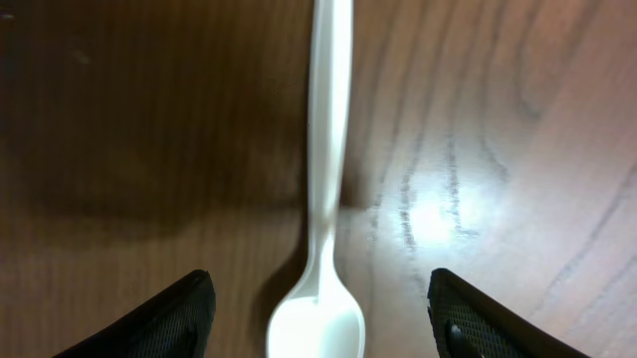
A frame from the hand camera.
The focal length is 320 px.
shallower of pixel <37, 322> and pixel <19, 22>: Pixel <19, 22>
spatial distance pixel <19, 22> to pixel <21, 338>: 11.2 cm
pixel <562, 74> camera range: 10.9 cm
